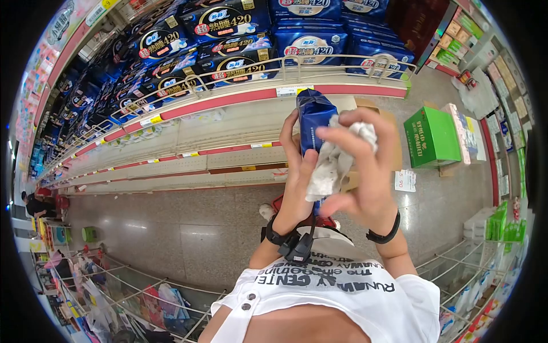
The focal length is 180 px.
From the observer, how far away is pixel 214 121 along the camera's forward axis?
68.0cm

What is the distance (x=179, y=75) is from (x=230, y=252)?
1436mm

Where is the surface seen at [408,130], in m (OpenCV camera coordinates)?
(1.327, -0.376, 1.299)

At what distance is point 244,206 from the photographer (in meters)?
1.41

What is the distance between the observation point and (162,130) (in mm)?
698

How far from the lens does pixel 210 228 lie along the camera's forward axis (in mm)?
1390

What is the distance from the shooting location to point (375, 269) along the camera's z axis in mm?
226

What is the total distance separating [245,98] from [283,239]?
282 mm

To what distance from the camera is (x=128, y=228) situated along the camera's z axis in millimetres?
1350

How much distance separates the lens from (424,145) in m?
1.10

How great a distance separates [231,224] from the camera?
140.9 cm

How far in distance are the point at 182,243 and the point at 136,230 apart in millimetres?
624

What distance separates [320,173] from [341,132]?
4.7cm

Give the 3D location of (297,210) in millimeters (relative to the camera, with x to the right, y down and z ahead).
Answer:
(32, 54, 220)

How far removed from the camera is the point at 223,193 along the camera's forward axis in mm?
1438

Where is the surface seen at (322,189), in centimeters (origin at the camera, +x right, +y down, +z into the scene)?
(4.5, 1.8, 15.4)

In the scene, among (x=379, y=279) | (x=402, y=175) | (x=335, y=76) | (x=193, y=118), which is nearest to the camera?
(x=379, y=279)

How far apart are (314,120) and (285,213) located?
131 mm

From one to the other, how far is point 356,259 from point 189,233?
4.776 ft

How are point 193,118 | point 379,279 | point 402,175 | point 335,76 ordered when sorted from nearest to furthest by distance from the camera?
point 379,279
point 335,76
point 193,118
point 402,175

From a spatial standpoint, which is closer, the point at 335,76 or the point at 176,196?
the point at 335,76
